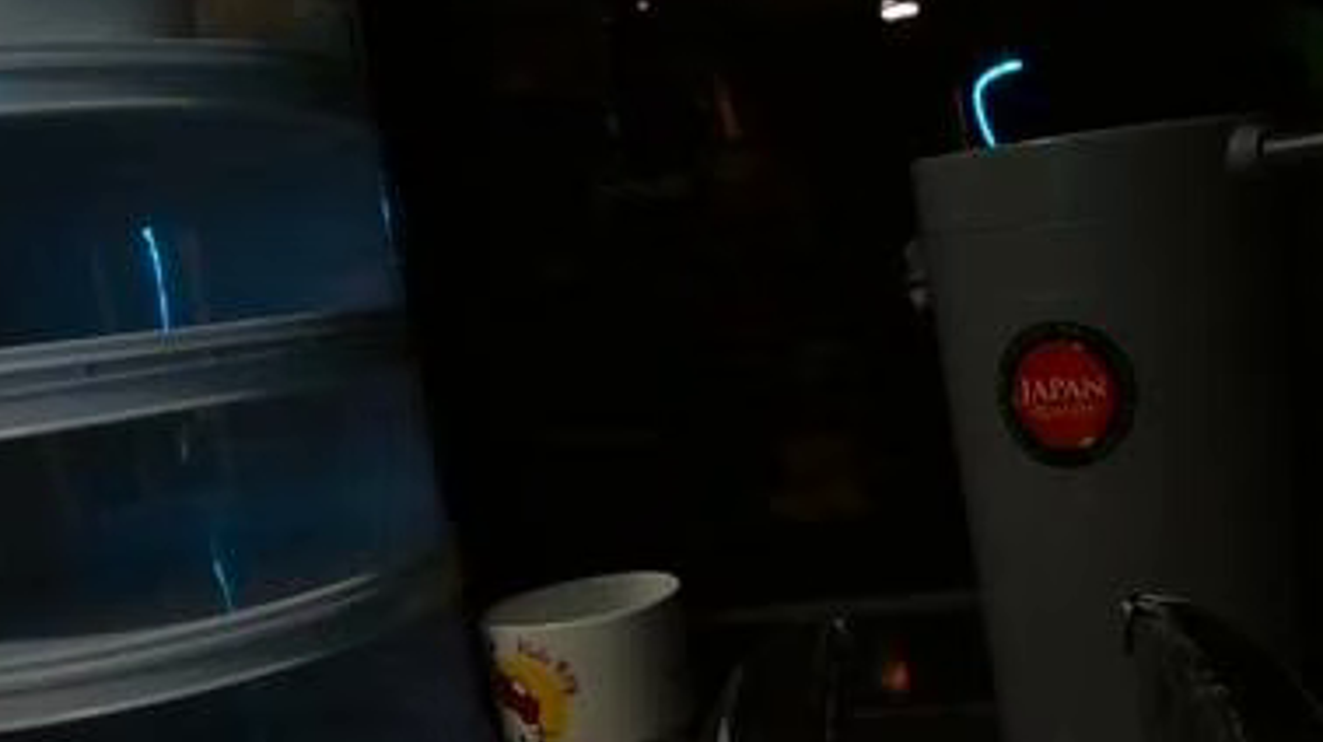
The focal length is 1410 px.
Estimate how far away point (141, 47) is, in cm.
48.6
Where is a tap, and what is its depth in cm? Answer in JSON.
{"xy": [1258, 148], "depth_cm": 44.5}
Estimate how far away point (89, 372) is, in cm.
47.7
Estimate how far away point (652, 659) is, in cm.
58.6
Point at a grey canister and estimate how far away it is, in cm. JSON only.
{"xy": [1104, 271], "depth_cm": 44.8}
